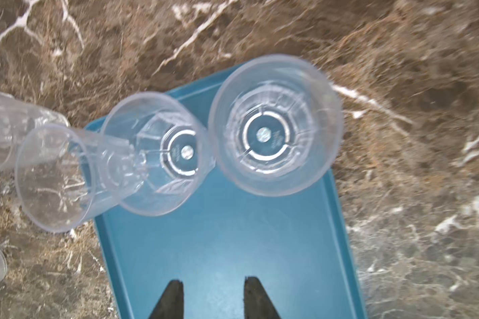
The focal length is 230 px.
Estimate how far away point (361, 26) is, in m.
0.21
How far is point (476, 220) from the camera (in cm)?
20.5
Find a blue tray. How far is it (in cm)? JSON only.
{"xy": [235, 234], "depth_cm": 24.7}
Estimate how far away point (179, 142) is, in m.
0.25
